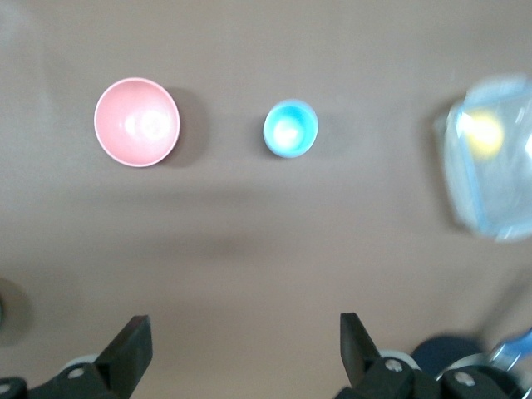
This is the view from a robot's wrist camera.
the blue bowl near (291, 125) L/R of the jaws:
right
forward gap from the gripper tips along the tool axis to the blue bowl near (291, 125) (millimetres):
390
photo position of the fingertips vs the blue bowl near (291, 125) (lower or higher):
lower
